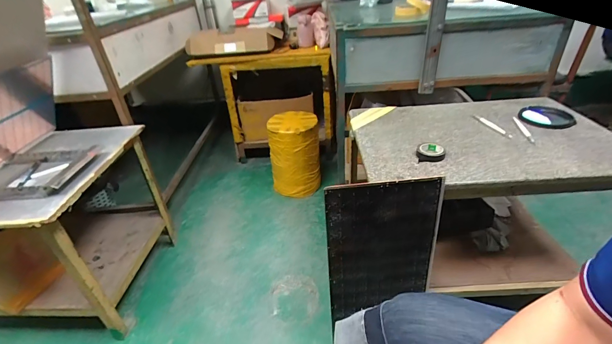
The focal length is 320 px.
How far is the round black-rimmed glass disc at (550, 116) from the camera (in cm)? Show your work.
Edge pixels: (518, 112), (576, 123)
Physical size ≈ 16.8 cm
Size in the image = √((576 - 518)² + (123 - 112)²) = 59 px
Depth = focal length · physical size / size in the image = 320 · 16.8 / 59 = 91.1 cm
